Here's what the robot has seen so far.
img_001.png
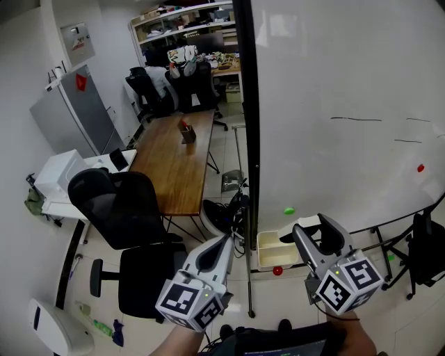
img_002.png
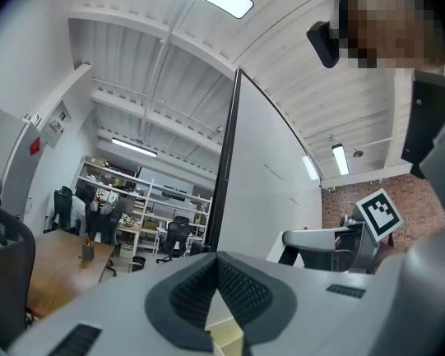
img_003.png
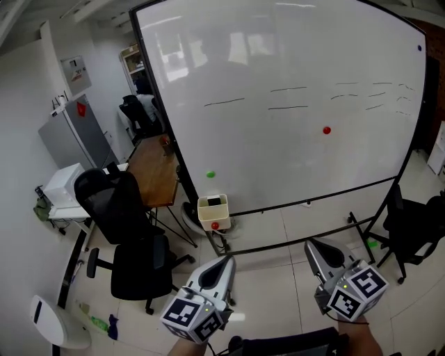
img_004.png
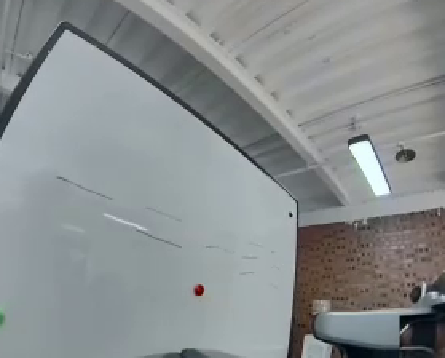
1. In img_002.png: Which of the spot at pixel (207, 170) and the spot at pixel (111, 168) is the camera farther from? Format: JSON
{"answer": "spot at pixel (207, 170)"}
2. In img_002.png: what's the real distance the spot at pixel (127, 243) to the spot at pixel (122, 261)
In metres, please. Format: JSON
{"answer_m": 0.53}
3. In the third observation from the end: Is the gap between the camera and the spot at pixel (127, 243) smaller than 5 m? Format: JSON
{"answer": true}
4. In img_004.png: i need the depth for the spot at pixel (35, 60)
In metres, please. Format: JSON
{"answer_m": 0.46}
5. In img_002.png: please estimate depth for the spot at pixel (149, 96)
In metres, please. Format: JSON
{"answer_m": 1.85}
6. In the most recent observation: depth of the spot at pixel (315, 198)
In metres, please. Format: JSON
{"answer_m": 4.45}
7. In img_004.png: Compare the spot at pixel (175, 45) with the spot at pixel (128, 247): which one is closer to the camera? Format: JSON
{"answer": "spot at pixel (128, 247)"}
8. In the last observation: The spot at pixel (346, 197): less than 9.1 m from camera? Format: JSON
{"answer": true}
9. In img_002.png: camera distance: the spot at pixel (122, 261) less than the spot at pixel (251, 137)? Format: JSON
{"answer": false}
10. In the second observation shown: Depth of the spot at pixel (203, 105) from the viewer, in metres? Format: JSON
{"answer_m": 2.21}
